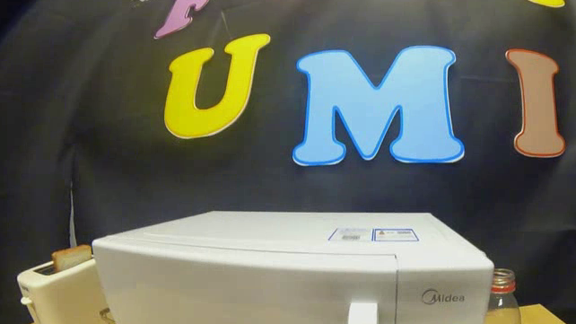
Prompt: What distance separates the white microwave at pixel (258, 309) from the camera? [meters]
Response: around 0.186 m

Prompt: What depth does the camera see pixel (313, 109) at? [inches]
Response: around 24.3 in

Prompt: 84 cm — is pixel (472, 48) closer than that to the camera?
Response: yes

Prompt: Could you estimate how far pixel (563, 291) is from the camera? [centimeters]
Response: around 34.5 cm

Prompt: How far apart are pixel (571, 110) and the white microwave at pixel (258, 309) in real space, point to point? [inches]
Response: around 28.0 in

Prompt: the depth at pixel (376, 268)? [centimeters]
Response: around 16.5 cm

